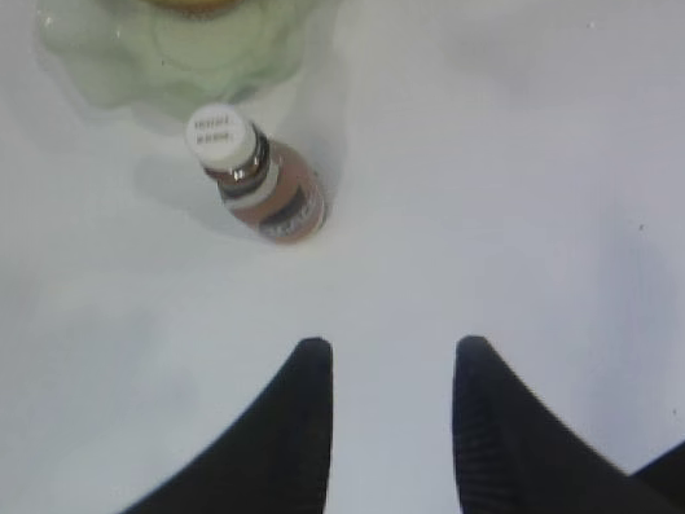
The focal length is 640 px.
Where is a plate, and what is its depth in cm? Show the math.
Position in the image: (127, 49)
Edges: (38, 22), (306, 22)
Size in pixels = 306 - 38 = 268 px
Real size ~ 19.1 cm
Distance = focal length * real size / size in pixels = 640 * 19.1 / 268 = 45.6 cm
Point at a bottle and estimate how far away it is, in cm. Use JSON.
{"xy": [268, 185], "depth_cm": 35.7}
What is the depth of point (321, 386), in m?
0.103
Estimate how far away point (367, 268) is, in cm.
45.5
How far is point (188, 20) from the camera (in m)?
0.512
